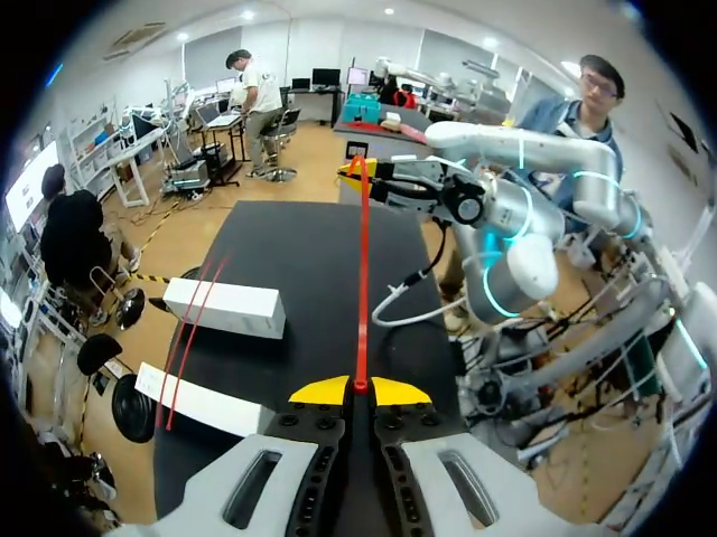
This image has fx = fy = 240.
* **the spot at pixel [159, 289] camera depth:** 1303 mm
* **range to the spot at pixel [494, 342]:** 1063 mm
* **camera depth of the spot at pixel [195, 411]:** 270 mm
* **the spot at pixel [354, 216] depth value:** 807 mm
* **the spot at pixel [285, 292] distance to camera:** 576 mm
